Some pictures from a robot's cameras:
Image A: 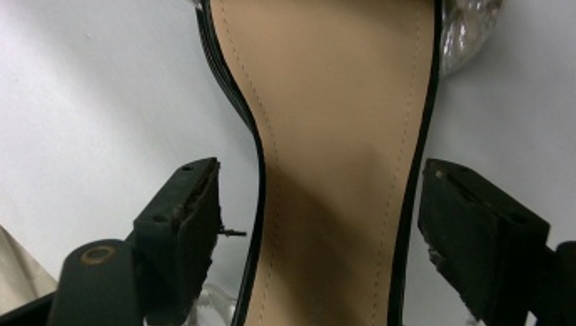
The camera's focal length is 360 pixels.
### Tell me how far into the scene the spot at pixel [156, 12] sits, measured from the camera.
139 millimetres

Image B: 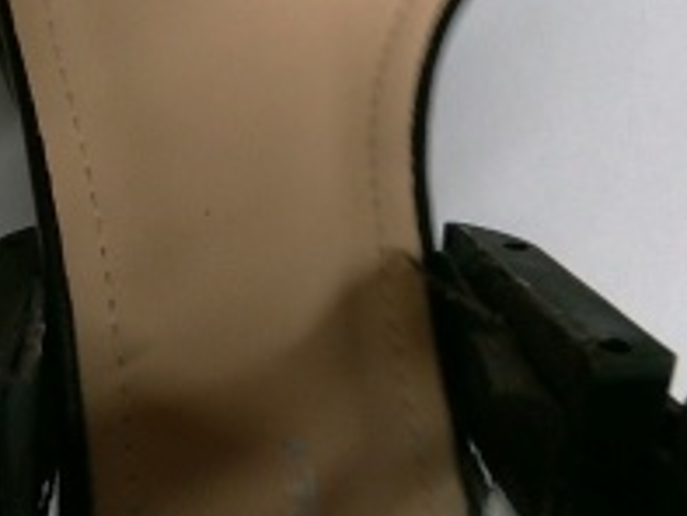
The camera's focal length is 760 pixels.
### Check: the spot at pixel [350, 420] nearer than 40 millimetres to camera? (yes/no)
No

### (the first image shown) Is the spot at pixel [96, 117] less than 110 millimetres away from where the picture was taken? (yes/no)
No

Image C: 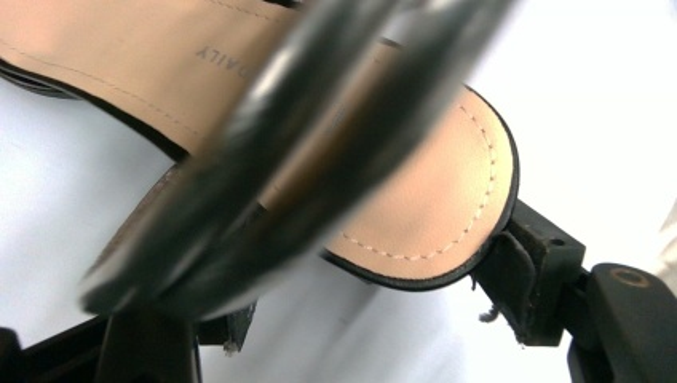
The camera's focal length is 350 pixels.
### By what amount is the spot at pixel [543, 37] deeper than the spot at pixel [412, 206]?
78 millimetres

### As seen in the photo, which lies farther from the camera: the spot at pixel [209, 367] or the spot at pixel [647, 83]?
The spot at pixel [647, 83]

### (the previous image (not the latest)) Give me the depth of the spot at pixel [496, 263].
90 millimetres

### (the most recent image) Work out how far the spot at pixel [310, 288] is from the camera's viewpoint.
130 millimetres

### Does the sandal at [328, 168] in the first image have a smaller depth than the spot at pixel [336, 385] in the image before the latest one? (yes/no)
No

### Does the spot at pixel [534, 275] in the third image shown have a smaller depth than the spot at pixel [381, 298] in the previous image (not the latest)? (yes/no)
Yes

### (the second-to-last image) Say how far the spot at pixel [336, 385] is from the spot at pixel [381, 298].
12 millimetres

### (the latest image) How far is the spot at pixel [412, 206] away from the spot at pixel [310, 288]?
66 millimetres

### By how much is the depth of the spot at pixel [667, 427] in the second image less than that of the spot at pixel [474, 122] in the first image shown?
66 millimetres

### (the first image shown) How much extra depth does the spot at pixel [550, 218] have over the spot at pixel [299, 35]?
22 millimetres

